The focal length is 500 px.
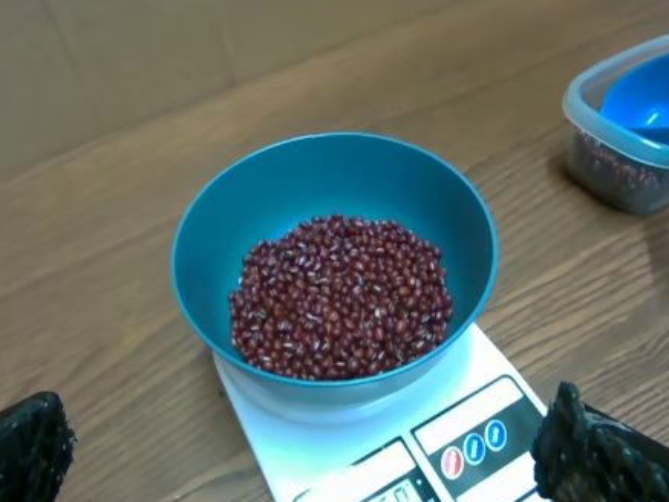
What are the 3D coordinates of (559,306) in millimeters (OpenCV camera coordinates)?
(152, 38, 343)

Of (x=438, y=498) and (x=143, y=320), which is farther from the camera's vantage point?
(x=143, y=320)

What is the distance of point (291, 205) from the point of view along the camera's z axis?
33.2 centimetres

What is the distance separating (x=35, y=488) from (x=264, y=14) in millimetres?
525

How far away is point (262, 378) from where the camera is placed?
0.214 meters

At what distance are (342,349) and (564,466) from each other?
0.579ft

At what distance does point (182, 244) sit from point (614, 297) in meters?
0.286

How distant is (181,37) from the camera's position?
1.603 ft

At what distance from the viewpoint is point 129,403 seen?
0.315 metres

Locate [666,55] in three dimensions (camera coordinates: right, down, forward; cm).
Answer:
(25.5, -15.0, 38.7)

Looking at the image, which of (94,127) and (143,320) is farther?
(94,127)

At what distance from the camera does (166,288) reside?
14.69 inches

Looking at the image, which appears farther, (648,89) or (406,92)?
(406,92)

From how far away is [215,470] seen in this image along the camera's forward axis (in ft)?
0.935

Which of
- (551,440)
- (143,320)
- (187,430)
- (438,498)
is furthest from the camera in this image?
(143,320)

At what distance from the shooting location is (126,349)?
0.340 meters

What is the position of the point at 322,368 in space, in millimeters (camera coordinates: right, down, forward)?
(-7, 61, 261)

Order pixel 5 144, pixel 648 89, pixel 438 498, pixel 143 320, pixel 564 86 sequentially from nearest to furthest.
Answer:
pixel 438 498 < pixel 143 320 < pixel 648 89 < pixel 5 144 < pixel 564 86

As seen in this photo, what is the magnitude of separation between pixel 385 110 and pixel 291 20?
0.154m

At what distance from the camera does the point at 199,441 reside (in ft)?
0.971

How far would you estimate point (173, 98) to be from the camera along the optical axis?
0.525 metres

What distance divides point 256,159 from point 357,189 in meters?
0.070

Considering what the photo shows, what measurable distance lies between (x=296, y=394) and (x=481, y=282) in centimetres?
10.4
